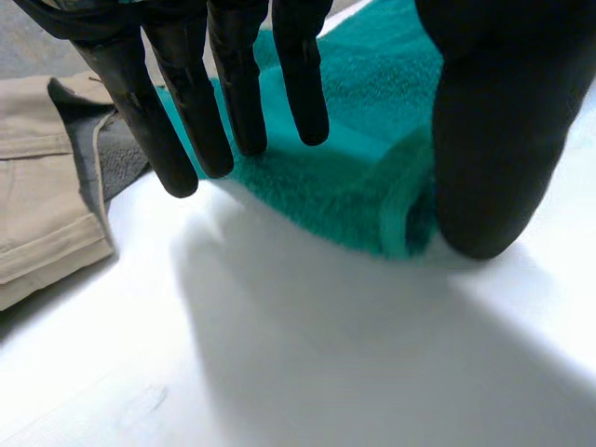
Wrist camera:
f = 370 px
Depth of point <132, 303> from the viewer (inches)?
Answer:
6.2 inches, roughly.
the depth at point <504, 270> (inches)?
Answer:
I'd say 4.3 inches.
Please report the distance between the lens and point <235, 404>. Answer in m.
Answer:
Close to 0.101 meters.
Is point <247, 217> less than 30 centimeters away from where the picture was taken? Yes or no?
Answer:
yes
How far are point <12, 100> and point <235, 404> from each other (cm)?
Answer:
Estimated: 26.4 centimeters.
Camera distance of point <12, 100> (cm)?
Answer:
Somewhere near 24.5 centimeters.
